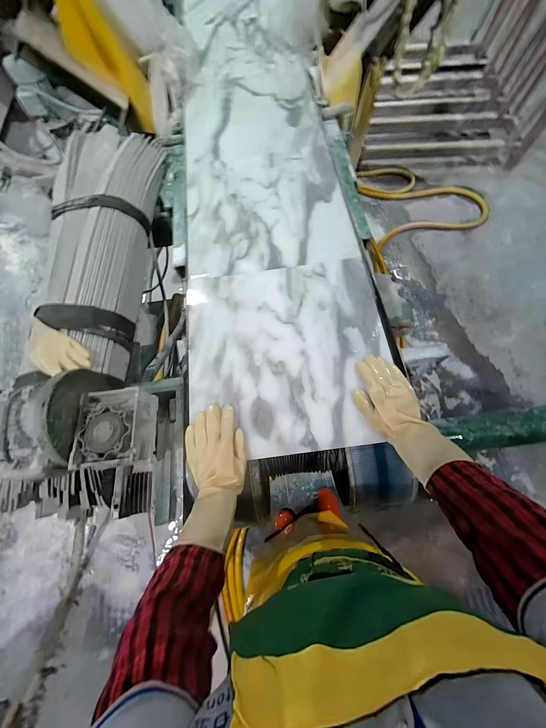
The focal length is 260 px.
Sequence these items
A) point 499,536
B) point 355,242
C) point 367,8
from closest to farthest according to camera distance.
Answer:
point 499,536 → point 355,242 → point 367,8

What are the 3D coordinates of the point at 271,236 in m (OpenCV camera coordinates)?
(-0.003, -0.349, 0.713)

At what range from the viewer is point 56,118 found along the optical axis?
1.442 metres

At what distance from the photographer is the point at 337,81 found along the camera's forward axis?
942 mm

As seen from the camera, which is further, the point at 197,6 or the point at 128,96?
the point at 197,6

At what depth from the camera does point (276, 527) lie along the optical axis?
1128mm

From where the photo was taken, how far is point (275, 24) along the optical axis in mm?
1016

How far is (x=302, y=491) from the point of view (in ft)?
3.882

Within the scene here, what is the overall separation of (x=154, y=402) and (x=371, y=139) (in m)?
2.552

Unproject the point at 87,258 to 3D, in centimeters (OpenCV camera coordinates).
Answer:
(-55.0, -31.4, 77.6)

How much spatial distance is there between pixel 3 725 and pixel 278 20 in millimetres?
2727

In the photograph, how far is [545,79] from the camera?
1448 mm

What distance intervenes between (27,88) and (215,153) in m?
1.355

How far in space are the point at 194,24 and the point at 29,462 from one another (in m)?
1.792

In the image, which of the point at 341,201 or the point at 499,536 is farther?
the point at 341,201

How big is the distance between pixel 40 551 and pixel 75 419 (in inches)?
44.03

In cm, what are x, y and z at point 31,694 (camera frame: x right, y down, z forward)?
(-88.7, 121.4, 95.8)

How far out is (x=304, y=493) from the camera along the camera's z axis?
118.2cm

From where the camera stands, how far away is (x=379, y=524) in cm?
112.6

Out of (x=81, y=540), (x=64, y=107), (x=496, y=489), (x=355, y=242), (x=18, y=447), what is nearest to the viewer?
(x=496, y=489)

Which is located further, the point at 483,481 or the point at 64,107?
the point at 64,107

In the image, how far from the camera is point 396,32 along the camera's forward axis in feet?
2.793

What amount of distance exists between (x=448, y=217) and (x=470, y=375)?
3.684 feet
